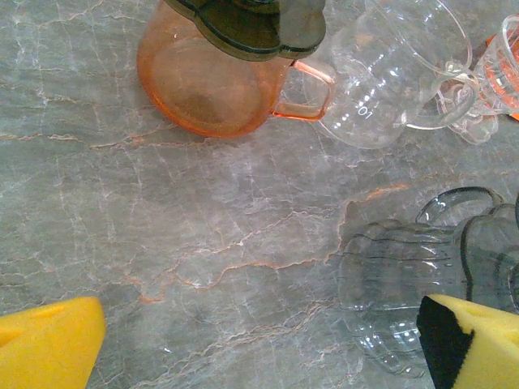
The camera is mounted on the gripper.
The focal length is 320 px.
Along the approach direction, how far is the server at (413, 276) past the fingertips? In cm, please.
7.6 centimetres.
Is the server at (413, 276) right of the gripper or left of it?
Right.
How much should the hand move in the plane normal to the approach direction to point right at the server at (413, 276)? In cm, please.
Right 8.9 centimetres and down 5.0 centimetres.
